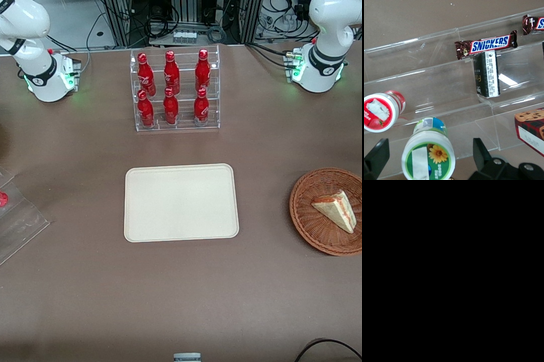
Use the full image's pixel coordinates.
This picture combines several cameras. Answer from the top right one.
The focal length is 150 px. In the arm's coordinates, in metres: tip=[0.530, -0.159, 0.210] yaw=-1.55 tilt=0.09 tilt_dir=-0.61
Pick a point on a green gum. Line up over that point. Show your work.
Green gum: at (428, 153)
Where the gripper would land: (431, 139)
Offset right in the image ≈ -0.003 m
Offset up in the image ≈ -0.009 m
Image right, in the arm's axes = (cos(yaw), sin(yaw)) = (cos(-1.55), sin(-1.55)) = (0.021, -1.000)
Image up, in the arm's axes = (-sin(yaw), cos(yaw)) = (1.000, 0.021)
Move = offset right · image right + offset up · image up = -0.003 · (0.021, -1.000) + (-0.009) · (1.000, 0.021) = (-0.009, 0.003) m
Goal = tip + move = (0.530, -0.159) + (-0.009, 0.003) = (0.521, -0.156) m
Distance to move = √((-0.009)² + 0.003²) = 0.009 m
Lined up before moving (within 0.02 m)? 0.009 < 0.02, so yes
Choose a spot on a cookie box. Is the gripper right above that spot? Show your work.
Cookie box: at (540, 129)
Where the gripper would land: (431, 139)
Offset right in the image ≈ 0.130 m
Offset up in the image ≈ 0.002 m
Image right, in the arm's axes = (cos(yaw), sin(yaw)) = (cos(-1.55), sin(-1.55)) = (0.021, -1.000)
Image up, in the arm's axes = (-sin(yaw), cos(yaw)) = (1.000, 0.021)
Move = offset right · image right + offset up · image up = 0.130 · (0.021, -1.000) + 0.002 · (1.000, 0.021) = (0.005, -0.130) m
Goal = tip + move = (0.530, -0.159) + (0.005, -0.130) = (0.535, -0.289) m
Distance to move = √(0.005² + (-0.130)²) = 0.130 m
Lined up (within 0.02 m)? 0.130 ≥ 0.02, so no
